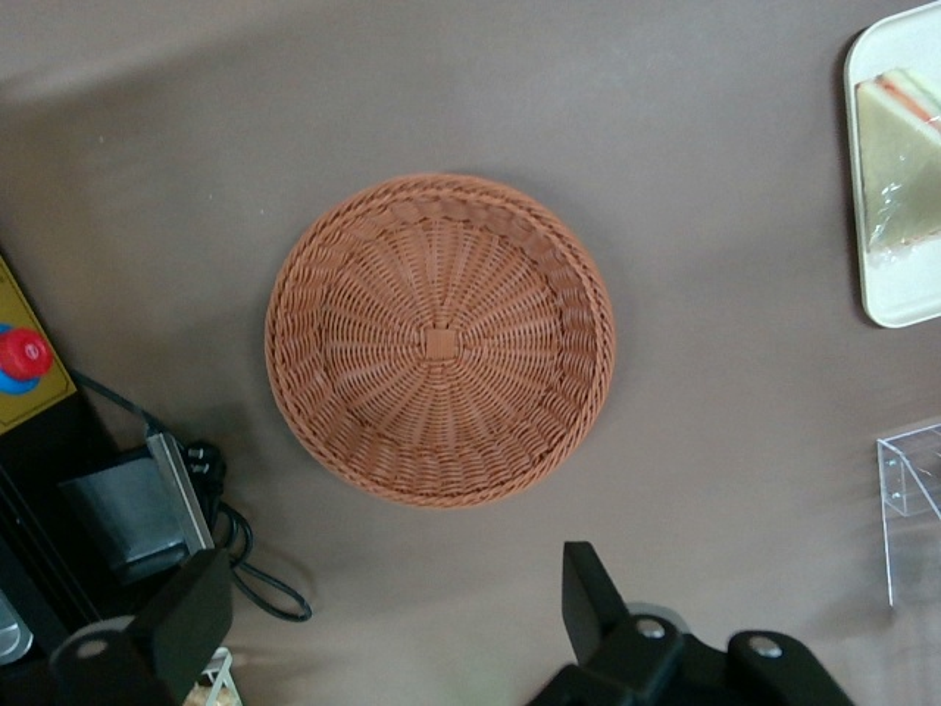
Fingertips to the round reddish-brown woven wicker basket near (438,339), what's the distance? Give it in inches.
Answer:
14.2 in
